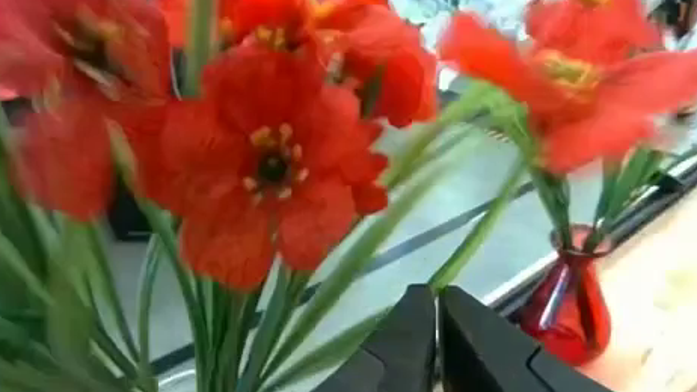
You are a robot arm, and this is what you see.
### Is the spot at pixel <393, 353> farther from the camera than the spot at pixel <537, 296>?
Nope

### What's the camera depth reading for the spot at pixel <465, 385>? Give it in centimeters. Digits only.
7.7

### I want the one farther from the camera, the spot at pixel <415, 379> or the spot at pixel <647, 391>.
spot at pixel <647, 391>

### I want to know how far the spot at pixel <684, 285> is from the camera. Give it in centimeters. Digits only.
42.7

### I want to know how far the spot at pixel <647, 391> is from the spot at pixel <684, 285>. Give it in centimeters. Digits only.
15.2

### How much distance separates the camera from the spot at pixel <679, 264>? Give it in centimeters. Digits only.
45.5

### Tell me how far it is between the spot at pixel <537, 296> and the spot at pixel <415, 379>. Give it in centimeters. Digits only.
32.9

